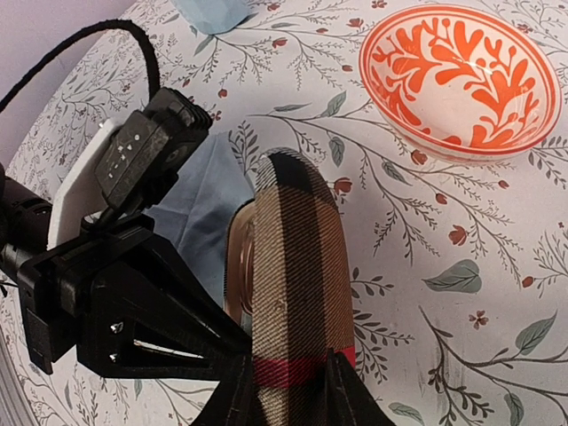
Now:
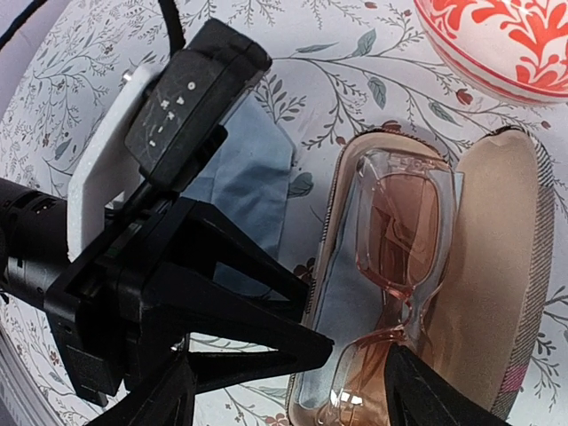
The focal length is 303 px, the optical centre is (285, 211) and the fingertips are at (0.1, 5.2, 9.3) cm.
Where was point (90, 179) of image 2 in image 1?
[69, 194]
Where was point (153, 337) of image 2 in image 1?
[98, 312]
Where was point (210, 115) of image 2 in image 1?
[147, 161]
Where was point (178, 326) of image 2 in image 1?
[116, 307]
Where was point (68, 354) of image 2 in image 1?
[27, 317]
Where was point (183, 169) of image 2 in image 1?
[131, 198]
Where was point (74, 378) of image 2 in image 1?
[29, 341]
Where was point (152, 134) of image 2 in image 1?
[111, 169]
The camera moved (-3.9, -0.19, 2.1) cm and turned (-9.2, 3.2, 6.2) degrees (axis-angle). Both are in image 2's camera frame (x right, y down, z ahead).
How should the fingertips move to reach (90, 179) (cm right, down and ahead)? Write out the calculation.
In image 1: (69, 194)
Lens distortion: too large to triangulate
Depth by eye: about 8.1 cm
Right of the camera: about -6.1 cm
Down from the camera: about -1.0 cm
From the fingertips = (right, down, depth) - fingertips = (-6.1, -1.0, 8.1) - (0.1, 5.2, 9.3) = (-6.2, -6.2, -1.2) cm
Between the fingers? no
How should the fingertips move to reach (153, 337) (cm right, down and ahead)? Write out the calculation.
In image 1: (98, 312)
Lens distortion: too large to triangulate
Depth by eye: about 8.8 cm
Right of the camera: about -4.4 cm
Down from the camera: about 4.2 cm
From the fingertips = (right, down, depth) - fingertips = (-4.4, 4.2, 8.8) - (0.1, 5.2, 9.3) = (-4.5, -1.0, -0.5) cm
Between the fingers? maybe
